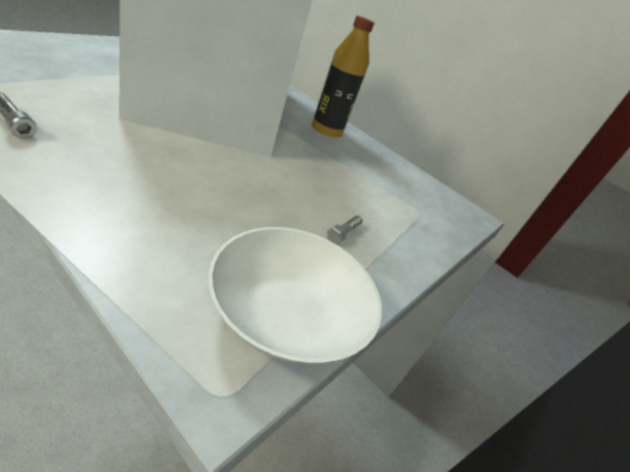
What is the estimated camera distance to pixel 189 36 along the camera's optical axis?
1.496ft

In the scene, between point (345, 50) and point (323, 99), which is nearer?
point (345, 50)

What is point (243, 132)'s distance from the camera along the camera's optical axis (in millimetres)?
531

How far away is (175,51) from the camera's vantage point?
0.465m

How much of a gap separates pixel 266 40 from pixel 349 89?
0.200 metres

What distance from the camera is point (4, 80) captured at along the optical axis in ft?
1.649

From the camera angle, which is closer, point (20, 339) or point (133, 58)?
point (133, 58)

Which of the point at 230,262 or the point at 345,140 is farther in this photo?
the point at 345,140

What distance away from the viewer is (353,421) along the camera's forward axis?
1167mm

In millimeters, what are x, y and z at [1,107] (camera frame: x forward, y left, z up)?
(426, 336, 138)

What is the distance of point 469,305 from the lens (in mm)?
1755

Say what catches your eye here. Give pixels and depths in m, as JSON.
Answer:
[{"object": "bowl", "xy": [294, 296], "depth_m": 0.361}, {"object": "bottle", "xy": [344, 80], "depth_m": 0.619}, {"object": "bolt", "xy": [14, 116], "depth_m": 0.408}]

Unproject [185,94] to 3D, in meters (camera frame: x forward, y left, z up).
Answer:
(0.497, 0.162, 0.177)

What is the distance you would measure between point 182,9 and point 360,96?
63.9cm

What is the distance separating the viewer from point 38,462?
2.860ft

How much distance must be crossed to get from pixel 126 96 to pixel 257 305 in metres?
0.337

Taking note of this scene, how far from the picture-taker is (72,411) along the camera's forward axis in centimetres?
96.7

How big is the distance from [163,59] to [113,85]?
15.9cm
